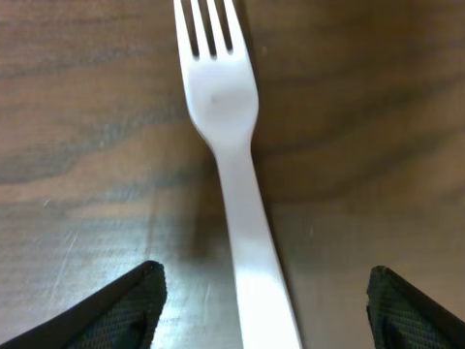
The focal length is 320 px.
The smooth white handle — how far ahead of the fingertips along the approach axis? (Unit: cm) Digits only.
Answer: 1.9
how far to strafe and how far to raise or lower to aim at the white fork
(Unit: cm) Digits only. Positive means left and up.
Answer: [+1.7, +5.5]
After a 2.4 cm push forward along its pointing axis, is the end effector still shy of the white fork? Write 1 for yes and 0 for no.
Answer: 1
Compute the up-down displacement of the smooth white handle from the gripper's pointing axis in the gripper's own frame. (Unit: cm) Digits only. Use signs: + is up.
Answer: -2.7
